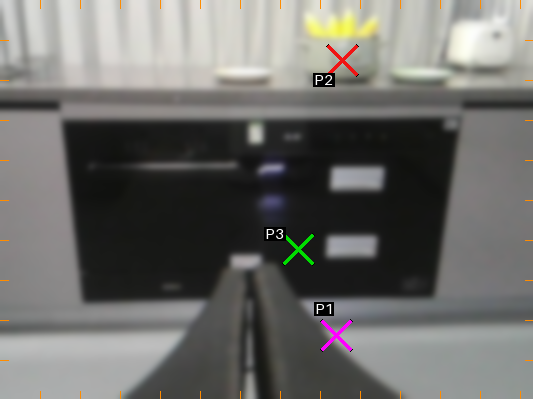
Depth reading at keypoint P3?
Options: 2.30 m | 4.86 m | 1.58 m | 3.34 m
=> 1.58 m
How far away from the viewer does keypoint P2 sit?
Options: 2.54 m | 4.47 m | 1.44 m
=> 1.44 m
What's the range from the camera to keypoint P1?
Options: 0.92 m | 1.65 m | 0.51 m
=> 1.65 m
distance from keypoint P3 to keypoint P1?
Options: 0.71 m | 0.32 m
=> 0.32 m
